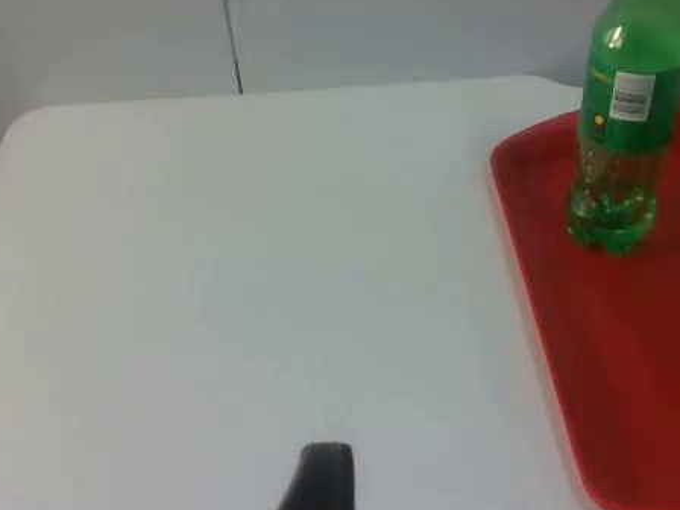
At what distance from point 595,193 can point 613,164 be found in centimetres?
3.2

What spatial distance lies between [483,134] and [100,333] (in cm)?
35.8

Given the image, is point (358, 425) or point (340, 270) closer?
point (358, 425)

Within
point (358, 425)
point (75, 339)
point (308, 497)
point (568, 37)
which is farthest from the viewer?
point (568, 37)

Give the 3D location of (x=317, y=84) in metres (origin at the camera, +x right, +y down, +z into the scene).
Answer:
(-0.020, -0.158, 0.858)

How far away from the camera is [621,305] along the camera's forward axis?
2.080 ft

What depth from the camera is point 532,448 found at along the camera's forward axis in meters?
0.555

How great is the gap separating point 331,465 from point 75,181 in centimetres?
71.5

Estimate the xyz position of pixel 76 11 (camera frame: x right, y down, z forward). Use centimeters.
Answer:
(-22.6, -20.9, 79.8)

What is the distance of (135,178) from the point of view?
0.780m

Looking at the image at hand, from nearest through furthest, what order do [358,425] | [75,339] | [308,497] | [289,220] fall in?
[308,497]
[358,425]
[75,339]
[289,220]

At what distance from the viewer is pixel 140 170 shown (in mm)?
787

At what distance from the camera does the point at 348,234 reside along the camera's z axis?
708 millimetres

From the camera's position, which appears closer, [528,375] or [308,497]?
[308,497]

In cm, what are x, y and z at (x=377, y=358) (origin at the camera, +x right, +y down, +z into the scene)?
(2.5, 6.9, 61.4)

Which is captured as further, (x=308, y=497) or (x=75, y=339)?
(x=75, y=339)

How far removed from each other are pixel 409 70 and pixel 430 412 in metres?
0.380

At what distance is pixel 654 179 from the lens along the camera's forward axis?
2.111 feet

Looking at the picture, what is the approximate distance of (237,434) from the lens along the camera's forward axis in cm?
57.6

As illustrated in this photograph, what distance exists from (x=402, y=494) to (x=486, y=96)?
418 mm

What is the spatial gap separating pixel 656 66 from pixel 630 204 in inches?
4.54

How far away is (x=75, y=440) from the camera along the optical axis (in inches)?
22.89

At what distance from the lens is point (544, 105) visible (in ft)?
2.682
